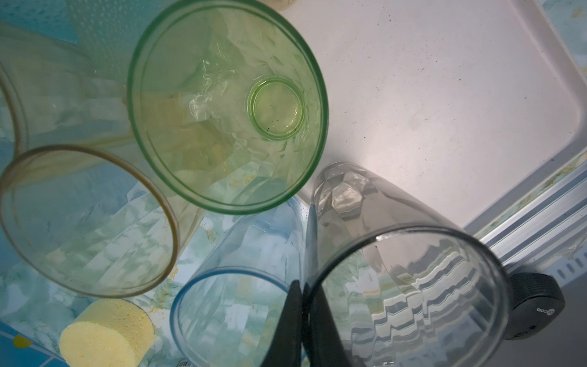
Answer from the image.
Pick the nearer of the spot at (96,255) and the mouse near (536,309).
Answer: the spot at (96,255)
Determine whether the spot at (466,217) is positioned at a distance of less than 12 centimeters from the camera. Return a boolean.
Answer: false
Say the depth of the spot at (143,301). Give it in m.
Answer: 0.324 meters
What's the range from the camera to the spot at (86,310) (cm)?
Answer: 31.6 centimeters
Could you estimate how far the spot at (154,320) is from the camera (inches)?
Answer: 13.1 inches
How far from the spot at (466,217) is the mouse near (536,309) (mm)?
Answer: 127 millimeters
